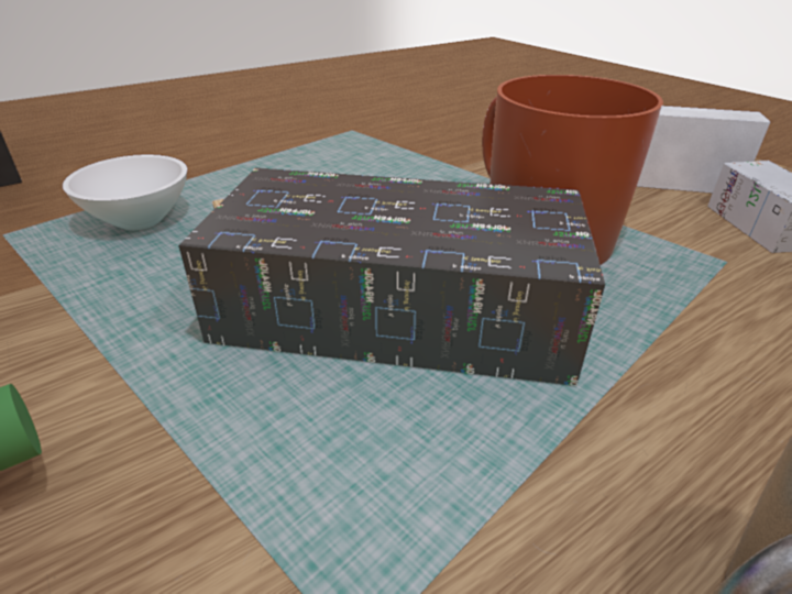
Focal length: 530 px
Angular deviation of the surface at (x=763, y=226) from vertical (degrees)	0
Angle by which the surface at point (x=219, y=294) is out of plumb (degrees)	0
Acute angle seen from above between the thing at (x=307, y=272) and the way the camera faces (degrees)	81
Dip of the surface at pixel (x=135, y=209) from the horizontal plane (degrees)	61
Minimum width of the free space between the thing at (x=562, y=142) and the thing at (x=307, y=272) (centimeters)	0.6
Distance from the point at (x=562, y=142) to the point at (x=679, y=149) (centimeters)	20.4
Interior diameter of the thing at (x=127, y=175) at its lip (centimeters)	7.6
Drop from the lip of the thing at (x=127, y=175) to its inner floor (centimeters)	3.5
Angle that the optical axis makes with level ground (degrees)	35
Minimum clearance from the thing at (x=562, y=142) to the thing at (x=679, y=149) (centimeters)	8.4
